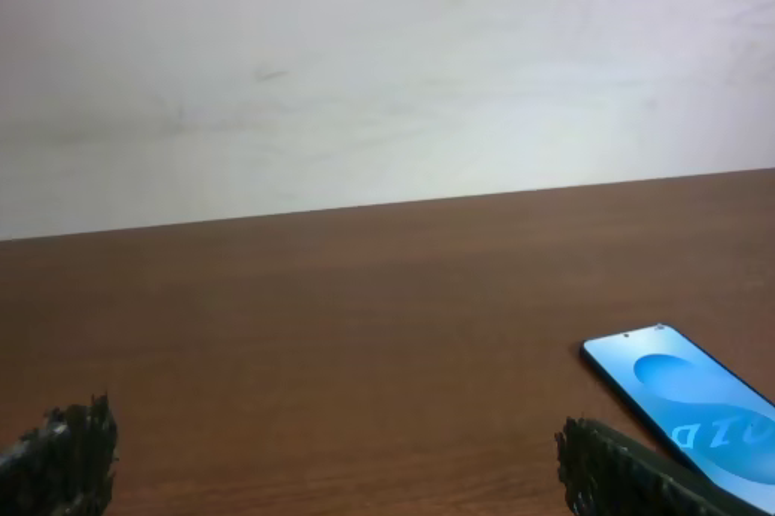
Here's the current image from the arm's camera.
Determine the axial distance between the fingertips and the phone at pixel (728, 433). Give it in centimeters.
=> 13.8 centimeters
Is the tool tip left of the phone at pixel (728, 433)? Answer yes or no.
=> yes
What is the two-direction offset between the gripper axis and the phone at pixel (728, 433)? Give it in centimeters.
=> 22.2 centimeters to the right and 13.5 centimeters down
